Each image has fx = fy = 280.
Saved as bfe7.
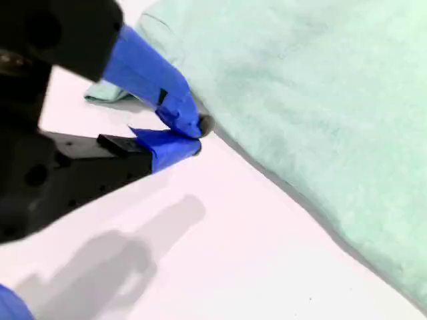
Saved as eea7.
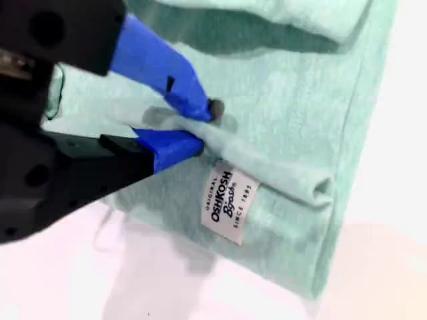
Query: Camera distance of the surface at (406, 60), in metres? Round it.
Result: approx. 0.08 metres
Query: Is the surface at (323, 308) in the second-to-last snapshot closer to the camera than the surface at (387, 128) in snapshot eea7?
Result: no
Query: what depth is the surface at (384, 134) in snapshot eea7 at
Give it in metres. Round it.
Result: approx. 0.08 metres
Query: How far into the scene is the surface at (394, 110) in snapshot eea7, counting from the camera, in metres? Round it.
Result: approx. 0.08 metres
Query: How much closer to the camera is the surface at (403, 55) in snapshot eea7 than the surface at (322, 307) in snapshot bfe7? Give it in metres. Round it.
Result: 0.03 metres
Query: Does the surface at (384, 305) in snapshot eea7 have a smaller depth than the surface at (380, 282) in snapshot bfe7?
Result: yes
